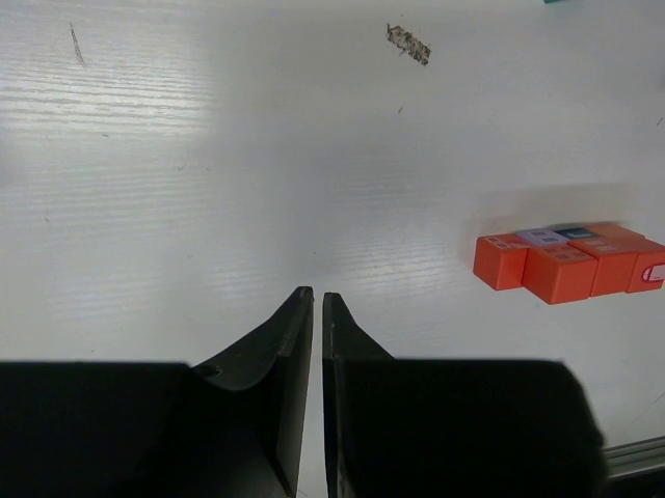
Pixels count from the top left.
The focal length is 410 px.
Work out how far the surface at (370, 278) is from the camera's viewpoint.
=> Close to 28.8 centimetres.
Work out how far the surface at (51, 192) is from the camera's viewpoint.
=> Close to 22.0 centimetres.
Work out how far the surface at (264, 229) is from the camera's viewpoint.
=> Close to 25.6 centimetres.
